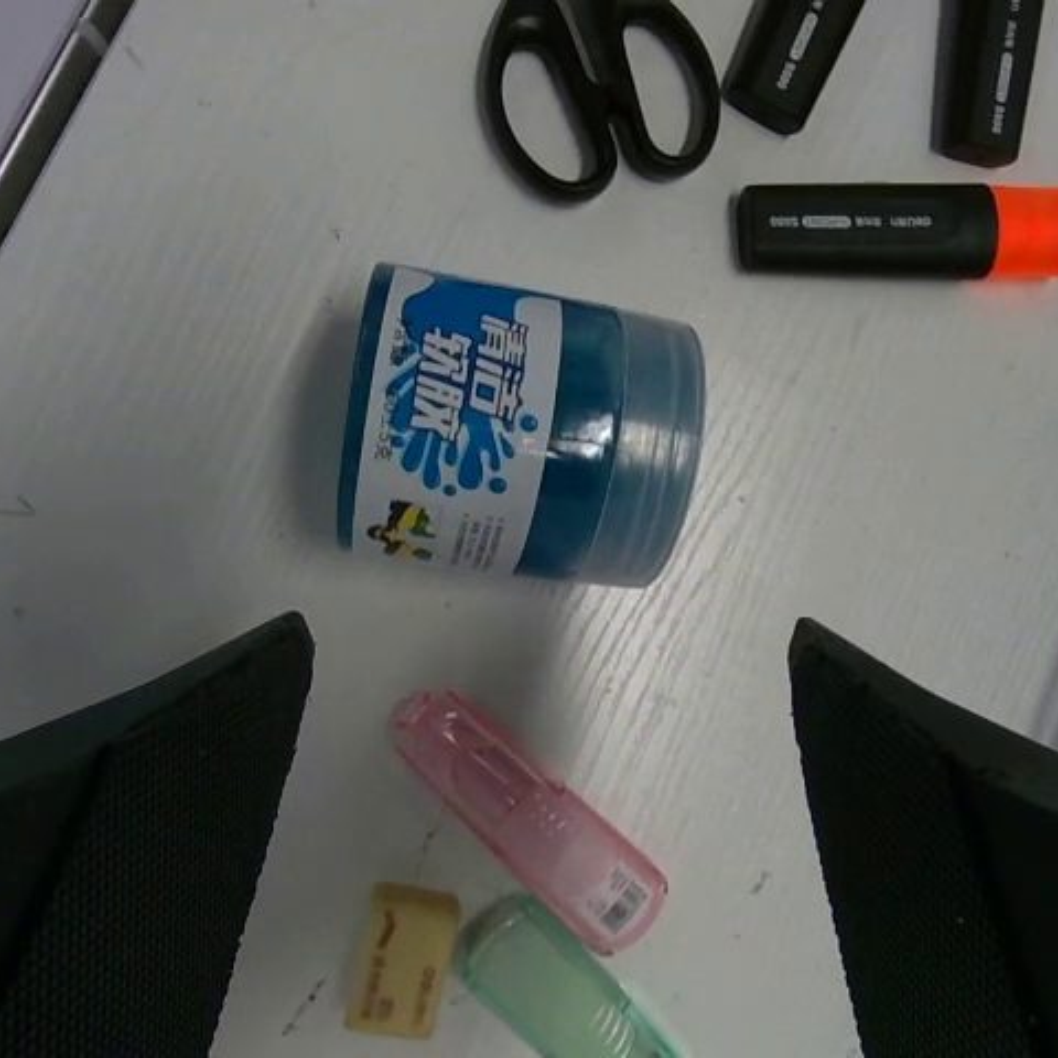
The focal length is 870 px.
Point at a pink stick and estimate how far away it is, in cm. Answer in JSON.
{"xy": [527, 823], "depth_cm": 21.8}
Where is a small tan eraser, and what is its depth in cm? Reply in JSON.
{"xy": [400, 959], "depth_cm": 21.1}
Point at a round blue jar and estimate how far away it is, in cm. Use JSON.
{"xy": [519, 452], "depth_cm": 17.0}
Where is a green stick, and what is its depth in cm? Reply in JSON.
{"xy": [563, 979], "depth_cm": 22.1}
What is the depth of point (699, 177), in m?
0.243
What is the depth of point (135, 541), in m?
0.211
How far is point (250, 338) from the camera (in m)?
0.217
